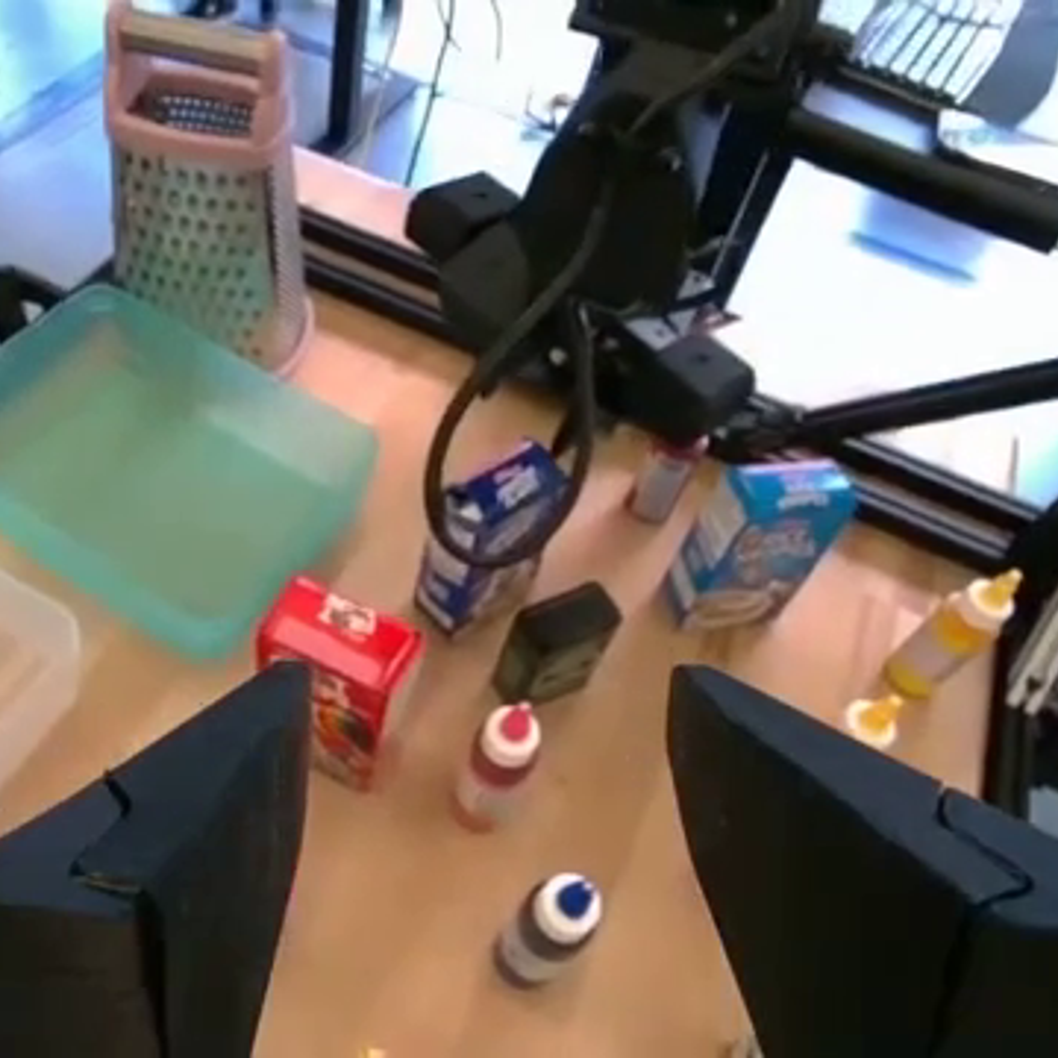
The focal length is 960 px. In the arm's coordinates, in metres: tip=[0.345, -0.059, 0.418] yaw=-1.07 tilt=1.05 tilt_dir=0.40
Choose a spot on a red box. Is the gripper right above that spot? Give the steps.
Red box: pixel (345, 674)
Going straight down, the gripper lands: below the picture
Offset right in the picture: about 0.013 m
Offset up in the picture: about 0.186 m
Picture right, in the arm's axes = (cos(yaw), sin(yaw)) = (cos(-1.07), sin(-1.07)) = (0.480, -0.877)
Picture up, in the arm's axes = (-sin(yaw), cos(yaw)) = (0.877, 0.480)
Move = offset right * picture right + offset up * picture up = 0.013 * (0.480, -0.877) + 0.186 * (0.877, 0.480) = (0.169, 0.078) m
New position = tip + move = (0.345, -0.059) + (0.169, 0.078) = (0.514, 0.019) m
Distance to move = sqrt(0.169^2 + 0.078^2) = 0.186 m
Lined up (within 0.02 m)? 0.186 >= 0.02, so no
